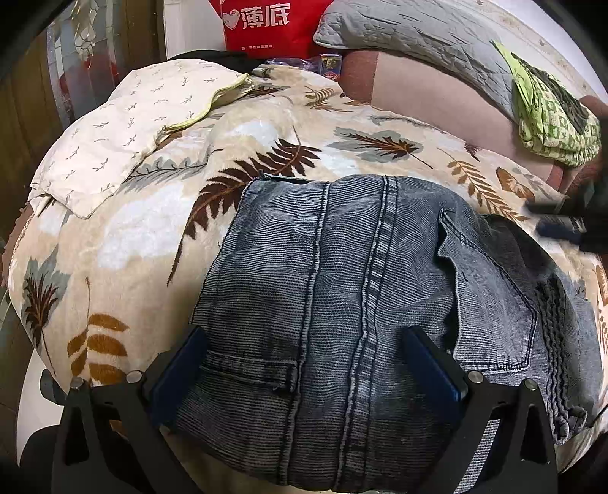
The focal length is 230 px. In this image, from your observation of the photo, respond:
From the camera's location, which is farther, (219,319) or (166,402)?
(219,319)

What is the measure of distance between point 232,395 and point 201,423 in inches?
0.98

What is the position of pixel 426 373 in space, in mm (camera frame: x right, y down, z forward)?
(48, 44, 75)

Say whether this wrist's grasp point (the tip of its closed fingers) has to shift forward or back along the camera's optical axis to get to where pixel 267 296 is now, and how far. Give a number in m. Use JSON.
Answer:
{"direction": "back", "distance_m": 0.025}

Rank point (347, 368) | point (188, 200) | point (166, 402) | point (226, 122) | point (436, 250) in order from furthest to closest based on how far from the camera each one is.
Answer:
1. point (226, 122)
2. point (188, 200)
3. point (436, 250)
4. point (347, 368)
5. point (166, 402)

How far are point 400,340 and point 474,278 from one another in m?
0.070

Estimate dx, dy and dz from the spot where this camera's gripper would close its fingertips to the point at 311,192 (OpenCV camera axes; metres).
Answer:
(0.005, -0.077, 0.009)

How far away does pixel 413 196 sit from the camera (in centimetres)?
13.5

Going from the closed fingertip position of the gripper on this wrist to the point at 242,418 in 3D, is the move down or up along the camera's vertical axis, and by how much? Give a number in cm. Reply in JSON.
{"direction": "down", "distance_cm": 3.0}

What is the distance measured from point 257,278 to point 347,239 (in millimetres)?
49

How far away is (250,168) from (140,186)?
124mm

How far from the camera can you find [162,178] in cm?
19.9

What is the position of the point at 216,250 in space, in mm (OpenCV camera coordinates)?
(-55, -7, 142)

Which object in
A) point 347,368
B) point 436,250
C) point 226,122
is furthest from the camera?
point 226,122

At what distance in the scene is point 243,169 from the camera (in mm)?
183

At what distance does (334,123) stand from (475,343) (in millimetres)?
361

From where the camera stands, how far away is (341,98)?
0.466 m

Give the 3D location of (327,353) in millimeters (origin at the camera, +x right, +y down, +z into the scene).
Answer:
(10, 38, 90)

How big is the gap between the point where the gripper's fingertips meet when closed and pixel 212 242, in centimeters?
7.6

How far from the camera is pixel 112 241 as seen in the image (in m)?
0.147

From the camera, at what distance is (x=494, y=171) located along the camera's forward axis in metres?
0.318

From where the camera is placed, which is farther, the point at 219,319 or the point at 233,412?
the point at 219,319

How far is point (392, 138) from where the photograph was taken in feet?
1.026

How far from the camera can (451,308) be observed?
0.100 metres

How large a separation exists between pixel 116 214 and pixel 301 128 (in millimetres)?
253

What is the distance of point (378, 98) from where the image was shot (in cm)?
46.9
